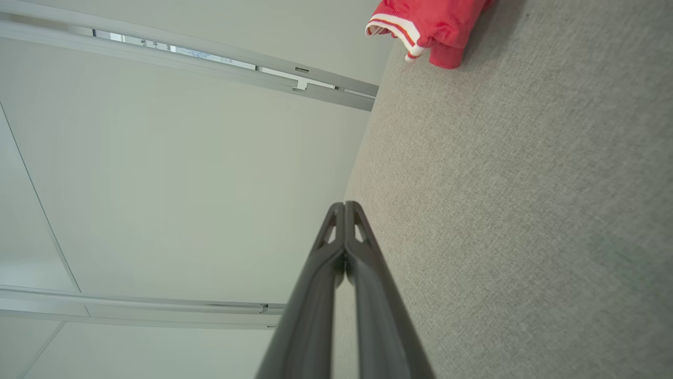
Check whether the distance from the camera to the garment at (x=426, y=23) is below 8 cm.
Answer:
no
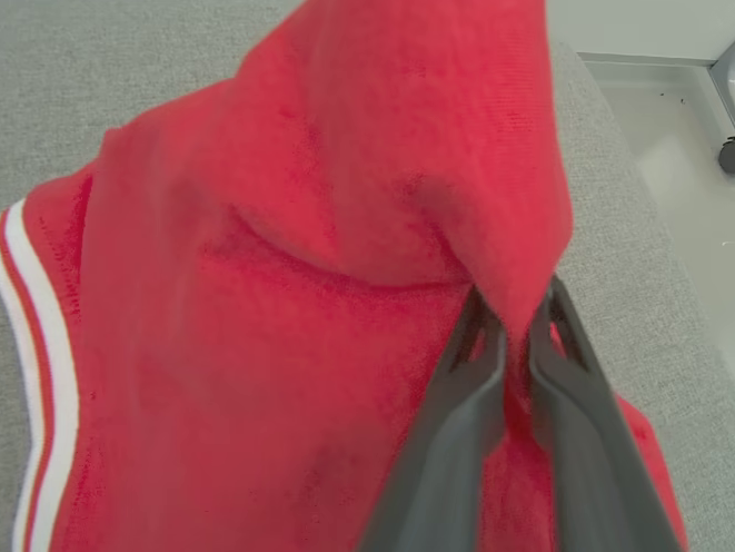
Check whether the distance from the camera to point (x=212, y=52) is below 20 cm.
Answer:
no
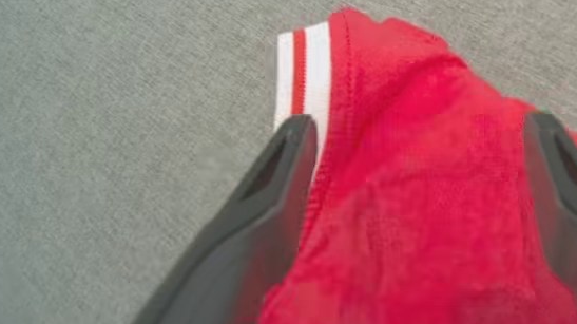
Check whether the distance from the camera to point (x=142, y=84) is below 10 cm.
Answer:
no
